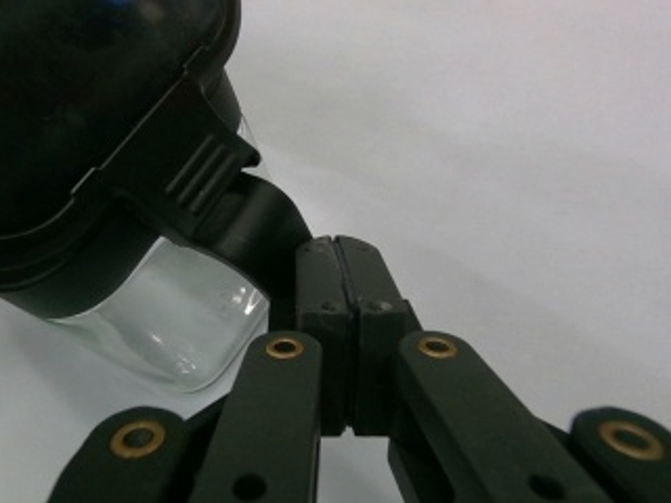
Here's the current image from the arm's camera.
Operator: Is the surface at (458, 260) less than 400 mm away from where the picture was taken? Write 1 for yes and 0 for no.
Robot: 1
Operator: Is the surface at (491, 330) less than 300 mm away from where the picture was taken? Write 1 for yes and 0 for no.
Robot: 1
Operator: Is the surface at (101, 376) less than 90 mm away from where the picture was taken? Write 1 for yes and 0 for no.
Robot: 0
Operator: Is the surface at (5, 355) less than 100 mm away from where the picture was taken? Write 1 for yes and 0 for no.
Robot: 0
Operator: Is the surface at (495, 252) less than 370 mm away from where the picture was taken? Write 1 for yes and 0 for no.
Robot: 1
Operator: Is the surface at (28, 411) less than 360 mm away from where the picture was taken? Write 1 for yes and 0 for no.
Robot: 1
